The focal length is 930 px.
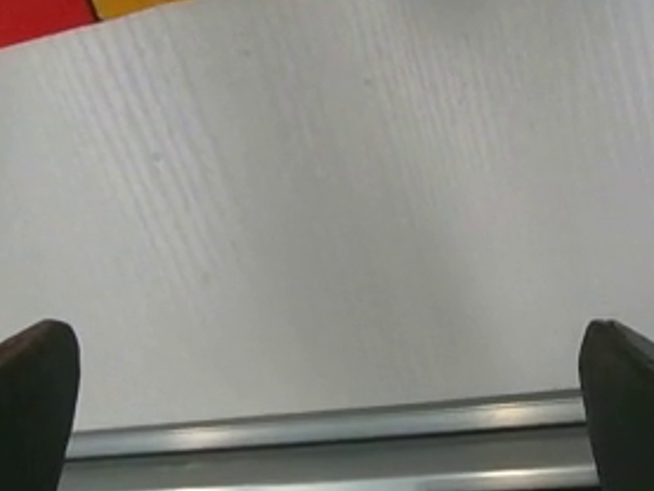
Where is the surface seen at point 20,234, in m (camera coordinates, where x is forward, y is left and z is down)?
(0.333, 0.109, -0.004)

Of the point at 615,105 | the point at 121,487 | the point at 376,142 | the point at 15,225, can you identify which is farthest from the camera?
the point at 121,487

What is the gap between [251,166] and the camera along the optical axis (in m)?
0.296

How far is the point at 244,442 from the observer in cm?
35.2

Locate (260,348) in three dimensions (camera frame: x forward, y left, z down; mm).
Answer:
(328, 23, 36)

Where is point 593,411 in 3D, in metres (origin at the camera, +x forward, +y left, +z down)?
(0.141, -0.041, 0.025)

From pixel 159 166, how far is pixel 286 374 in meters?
0.086

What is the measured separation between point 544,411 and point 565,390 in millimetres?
12

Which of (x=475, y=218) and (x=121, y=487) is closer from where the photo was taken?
(x=475, y=218)

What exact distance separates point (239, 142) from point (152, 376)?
10.4 cm

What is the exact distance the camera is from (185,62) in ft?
0.936

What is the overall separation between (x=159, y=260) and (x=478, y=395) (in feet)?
0.387

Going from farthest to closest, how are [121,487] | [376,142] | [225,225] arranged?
1. [121,487]
2. [225,225]
3. [376,142]

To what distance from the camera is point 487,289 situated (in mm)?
294

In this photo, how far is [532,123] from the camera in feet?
0.870

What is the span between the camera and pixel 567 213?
0.902 feet

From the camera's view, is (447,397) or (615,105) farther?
(447,397)

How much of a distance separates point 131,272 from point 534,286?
0.139m

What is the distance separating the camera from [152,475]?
0.373 m

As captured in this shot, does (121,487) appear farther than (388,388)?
Yes

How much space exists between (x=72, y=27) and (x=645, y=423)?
22.9cm

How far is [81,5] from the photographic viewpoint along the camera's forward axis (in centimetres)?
28.4

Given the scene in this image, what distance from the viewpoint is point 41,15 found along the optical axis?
0.949 ft
